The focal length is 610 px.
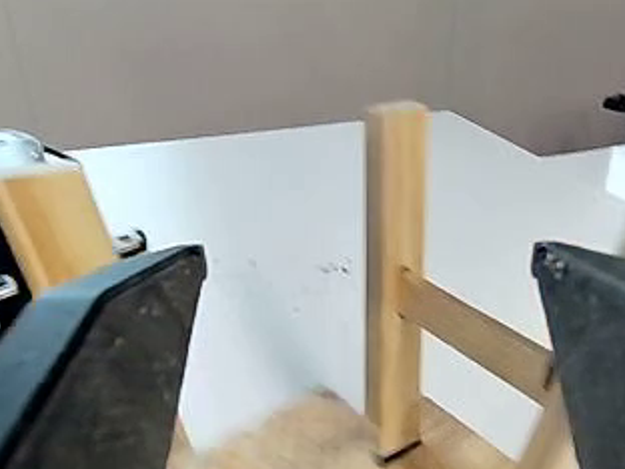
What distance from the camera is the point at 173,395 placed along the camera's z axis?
0.094 m

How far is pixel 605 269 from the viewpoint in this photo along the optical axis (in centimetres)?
8.0

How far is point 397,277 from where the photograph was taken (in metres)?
0.293

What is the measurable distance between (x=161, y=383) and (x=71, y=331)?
20 millimetres

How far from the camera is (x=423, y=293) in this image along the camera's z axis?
0.281 m

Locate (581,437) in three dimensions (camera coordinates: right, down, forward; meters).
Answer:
(0.038, 0.029, 0.083)

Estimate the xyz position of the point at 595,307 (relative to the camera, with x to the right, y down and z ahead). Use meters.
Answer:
(0.038, 0.010, 0.077)

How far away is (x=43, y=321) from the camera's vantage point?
0.246ft

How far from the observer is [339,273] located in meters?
0.593

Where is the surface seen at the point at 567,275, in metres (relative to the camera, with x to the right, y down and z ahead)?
(0.039, 0.006, 0.088)

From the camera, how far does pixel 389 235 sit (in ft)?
0.941

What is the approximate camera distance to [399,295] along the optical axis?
0.971 ft

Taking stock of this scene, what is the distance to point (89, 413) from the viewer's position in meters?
0.071
